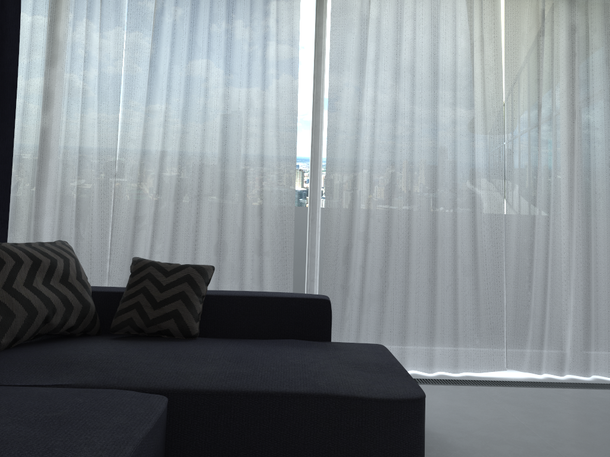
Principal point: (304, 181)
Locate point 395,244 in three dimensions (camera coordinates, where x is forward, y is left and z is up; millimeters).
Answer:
(3217, -552, -387)

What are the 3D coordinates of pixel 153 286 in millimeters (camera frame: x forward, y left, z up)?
(2427, 699, -485)

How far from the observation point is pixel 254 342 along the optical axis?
7.66 ft

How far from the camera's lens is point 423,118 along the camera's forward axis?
3320 millimetres

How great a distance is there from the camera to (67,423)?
133 cm

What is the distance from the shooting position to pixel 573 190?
3.24m

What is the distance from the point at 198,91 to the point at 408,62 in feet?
4.42

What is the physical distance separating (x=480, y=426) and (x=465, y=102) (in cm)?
188

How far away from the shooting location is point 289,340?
7.82 feet

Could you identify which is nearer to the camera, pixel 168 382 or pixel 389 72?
pixel 168 382

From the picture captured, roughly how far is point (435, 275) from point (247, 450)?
179 centimetres

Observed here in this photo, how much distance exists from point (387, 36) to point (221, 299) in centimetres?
195

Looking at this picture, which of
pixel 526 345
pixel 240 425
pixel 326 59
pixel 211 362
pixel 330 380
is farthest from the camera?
pixel 326 59

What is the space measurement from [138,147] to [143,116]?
0.63 feet

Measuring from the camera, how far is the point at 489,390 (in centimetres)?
285

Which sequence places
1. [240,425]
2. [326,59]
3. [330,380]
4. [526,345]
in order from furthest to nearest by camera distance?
[326,59], [526,345], [330,380], [240,425]

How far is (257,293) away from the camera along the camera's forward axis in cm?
260

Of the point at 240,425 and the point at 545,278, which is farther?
the point at 545,278

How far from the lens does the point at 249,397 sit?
5.57 feet

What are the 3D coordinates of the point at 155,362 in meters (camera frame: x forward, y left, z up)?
(1.89, 0.54, -0.65)

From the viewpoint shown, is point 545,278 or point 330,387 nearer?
point 330,387

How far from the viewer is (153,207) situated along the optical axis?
3.23 metres

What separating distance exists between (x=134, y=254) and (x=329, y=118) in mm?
1442
